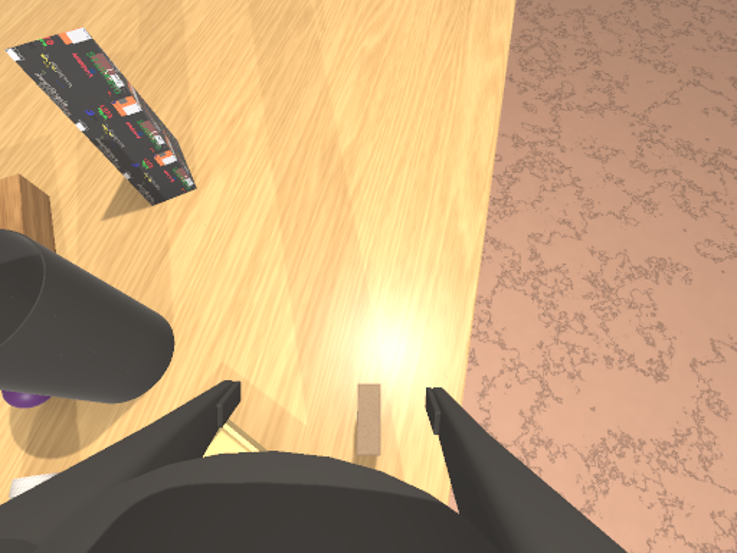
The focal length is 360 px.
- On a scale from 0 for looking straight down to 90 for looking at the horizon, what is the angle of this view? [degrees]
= 24
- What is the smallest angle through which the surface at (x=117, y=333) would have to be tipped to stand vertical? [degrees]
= 0
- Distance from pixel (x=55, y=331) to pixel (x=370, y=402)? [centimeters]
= 21.4
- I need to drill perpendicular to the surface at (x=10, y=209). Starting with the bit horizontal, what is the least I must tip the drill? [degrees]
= 90
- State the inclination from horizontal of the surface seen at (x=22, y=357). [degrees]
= 90
